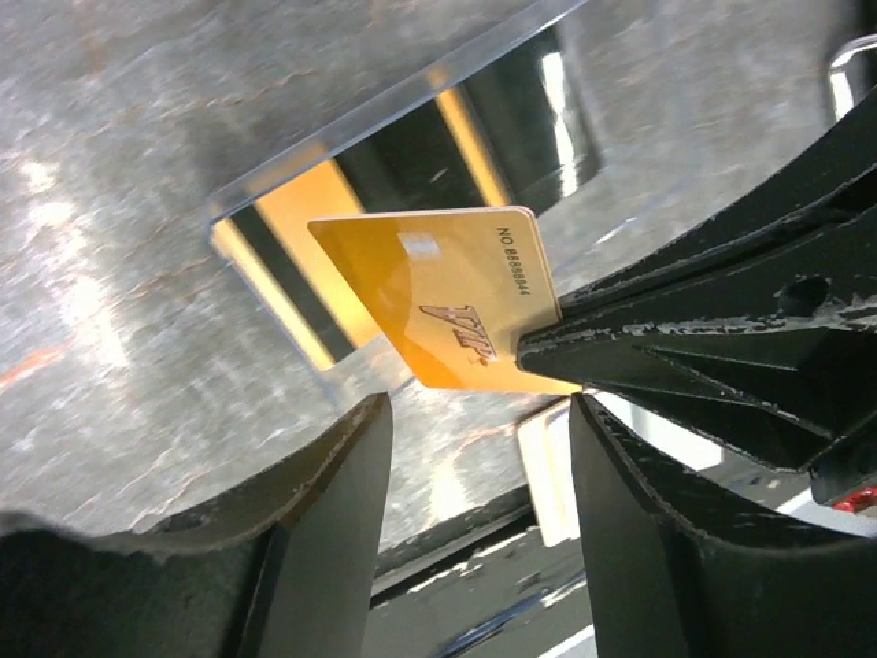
Query: How far forward until the jaws are level with the gold card?
(a) 4.7 centimeters (b) 2.7 centimeters (c) 0.9 centimeters (d) 1.6 centimeters
Result: b
Query: Determine the left-right offset of the gold card from the fingertips. In centimeters, please.
Result: left by 0.9 centimeters
